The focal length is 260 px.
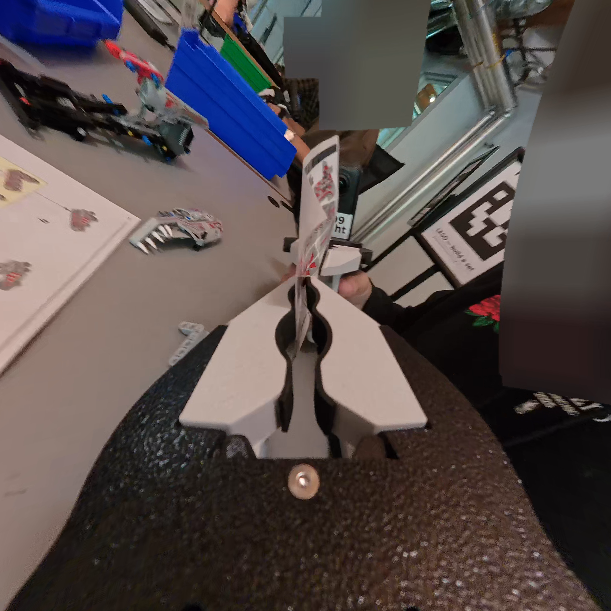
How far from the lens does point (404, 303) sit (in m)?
2.749

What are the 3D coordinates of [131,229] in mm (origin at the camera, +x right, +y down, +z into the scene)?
(-165, -72, 243)

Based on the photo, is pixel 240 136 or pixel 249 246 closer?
pixel 249 246

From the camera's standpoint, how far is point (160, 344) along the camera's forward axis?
0.651 feet

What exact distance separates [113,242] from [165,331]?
9.2 centimetres

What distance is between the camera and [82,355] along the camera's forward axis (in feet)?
0.521

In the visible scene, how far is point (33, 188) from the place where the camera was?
198 mm

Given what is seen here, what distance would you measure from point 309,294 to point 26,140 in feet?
0.959

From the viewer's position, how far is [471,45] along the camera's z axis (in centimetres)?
270.9

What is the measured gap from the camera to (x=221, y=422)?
2.54 inches

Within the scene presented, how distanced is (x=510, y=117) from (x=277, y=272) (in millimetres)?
4233

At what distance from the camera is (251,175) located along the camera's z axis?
57.9 cm

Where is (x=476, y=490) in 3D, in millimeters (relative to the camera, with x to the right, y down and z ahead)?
(35, 38, 52)

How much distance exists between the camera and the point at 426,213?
2.965 feet

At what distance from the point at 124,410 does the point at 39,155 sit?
234 mm

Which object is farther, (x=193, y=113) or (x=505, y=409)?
(x=193, y=113)

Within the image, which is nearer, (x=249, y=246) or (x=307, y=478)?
(x=307, y=478)

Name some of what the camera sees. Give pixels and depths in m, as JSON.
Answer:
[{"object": "long black build", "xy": [82, 112], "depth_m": 0.254}, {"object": "blue bin", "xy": [228, 112], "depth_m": 0.539}, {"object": "booklet page", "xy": [49, 248], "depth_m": 0.181}, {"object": "sticker sheet", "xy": [319, 211], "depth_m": 0.121}, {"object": "small pale grey beam", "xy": [190, 337], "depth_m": 0.205}, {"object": "counter", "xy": [115, 330], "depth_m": 0.181}]
